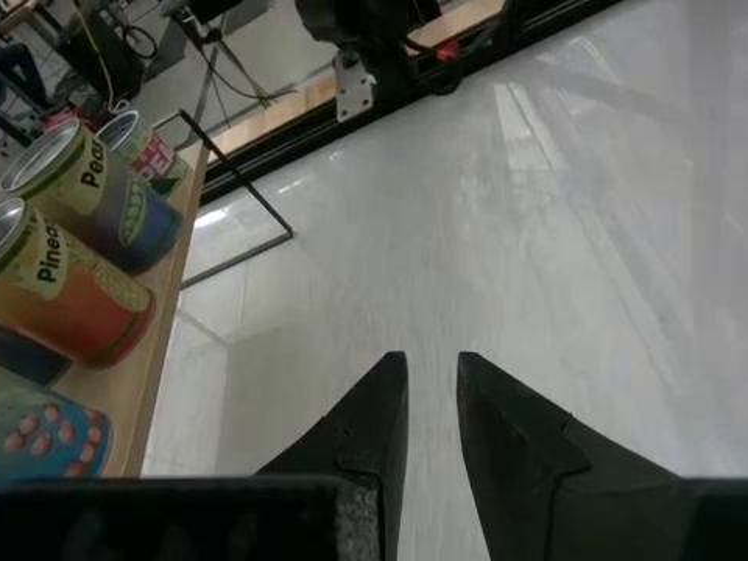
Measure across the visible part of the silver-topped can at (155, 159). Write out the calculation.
Actual size ≈ 7.3 cm
Endpoints: (112, 119), (180, 183)
Apparent size = √((180 − 112)² + (183 − 119)²) = 93 px
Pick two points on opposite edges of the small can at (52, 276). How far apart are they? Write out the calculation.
Actual size ≈ 6.2 cm
Endpoints: (24, 334), (71, 238)
Apparent size = √((71 − 24)² + (334 − 238)²) = 107 px
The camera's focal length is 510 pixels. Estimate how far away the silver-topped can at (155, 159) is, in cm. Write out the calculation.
Depth = focal length × actual size / apparent size = 510 × 7.3 / 93 = 40.0 cm
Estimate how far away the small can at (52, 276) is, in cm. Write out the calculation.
Depth = focal length × actual size / apparent size = 510 × 6.2 / 107 = 29.6 cm
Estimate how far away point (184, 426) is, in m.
0.48
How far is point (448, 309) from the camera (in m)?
0.42
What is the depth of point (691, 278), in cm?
34.0
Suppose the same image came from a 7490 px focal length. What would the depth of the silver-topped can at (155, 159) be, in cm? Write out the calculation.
Depth = focal length × actual size / apparent size = 7490 × 7.3 / 93 = 587.9 cm
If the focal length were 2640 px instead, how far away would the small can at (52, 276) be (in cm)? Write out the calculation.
Depth = focal length × actual size / apparent size = 2640 × 6.2 / 107 = 153.0 cm
